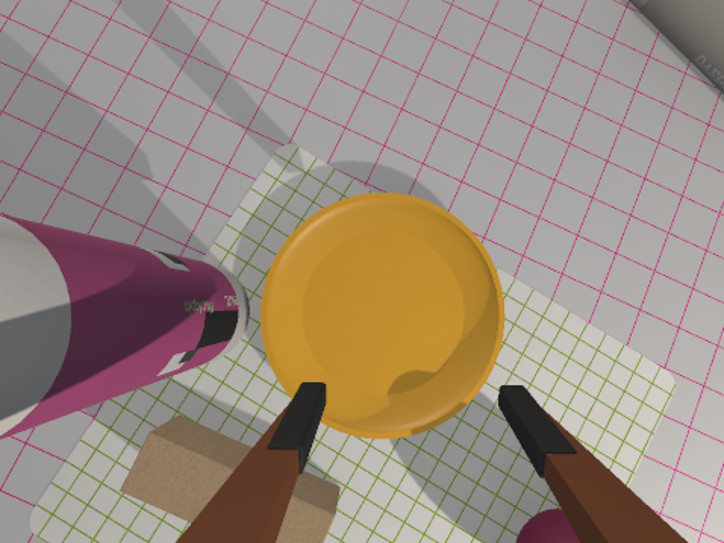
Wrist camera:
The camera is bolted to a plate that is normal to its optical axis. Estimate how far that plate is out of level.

approx. 6°

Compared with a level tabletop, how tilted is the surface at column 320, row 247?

approx. 20°

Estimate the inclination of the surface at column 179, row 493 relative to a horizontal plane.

approx. 0°

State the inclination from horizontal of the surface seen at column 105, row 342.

approx. 90°

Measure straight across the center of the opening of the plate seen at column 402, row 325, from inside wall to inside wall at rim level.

approx. 13 centimeters

